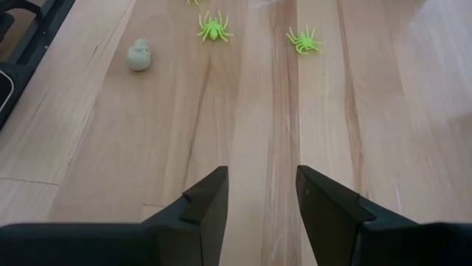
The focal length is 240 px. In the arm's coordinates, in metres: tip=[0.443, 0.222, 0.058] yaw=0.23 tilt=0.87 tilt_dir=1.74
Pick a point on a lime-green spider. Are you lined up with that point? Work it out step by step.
Lime-green spider: pixel (304, 43)
Where the gripper would land if lowered vertically: (247, 202)
Offset right in the image ≈ 0.048 m
Offset up in the image ≈ 0.132 m
Image right, in the arm's axes = (cos(yaw), sin(yaw)) = (cos(0.23), sin(0.23)) = (0.974, 0.228)
Image up, in the arm's axes = (-sin(yaw), cos(yaw)) = (-0.228, 0.974)
Move = offset right * image right + offset up * image up = 0.048 * (0.974, 0.228) + 0.132 * (-0.228, 0.974) = (0.017, 0.140) m
Target = tip + move = (0.443, 0.222) + (0.017, 0.140) = (0.460, 0.362) m
Length of the move = sqrt(0.017^2 + 0.140^2) = 0.141 m
Lined up (within 0.02 m)? 0.141 >= 0.02, so no
